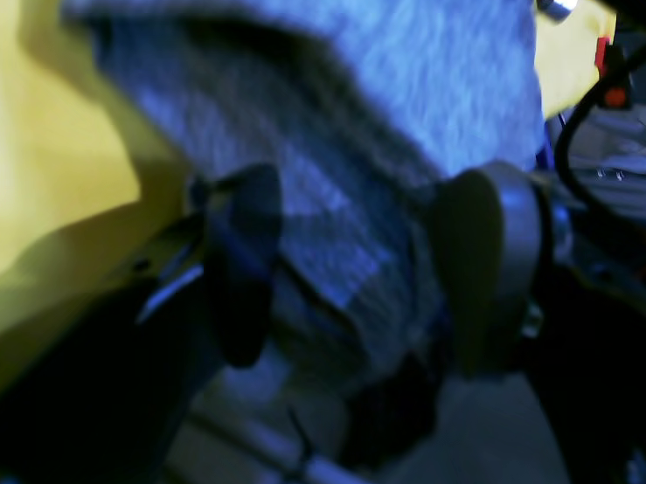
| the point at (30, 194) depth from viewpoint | 12.6 centimetres |
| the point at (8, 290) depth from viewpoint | 12.7 centimetres |
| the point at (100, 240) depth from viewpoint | 14.0 centimetres |
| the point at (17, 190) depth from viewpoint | 12.4 centimetres |
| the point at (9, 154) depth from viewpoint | 12.1 centimetres |
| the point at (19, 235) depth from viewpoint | 12.7 centimetres |
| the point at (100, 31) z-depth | 11.6 centimetres |
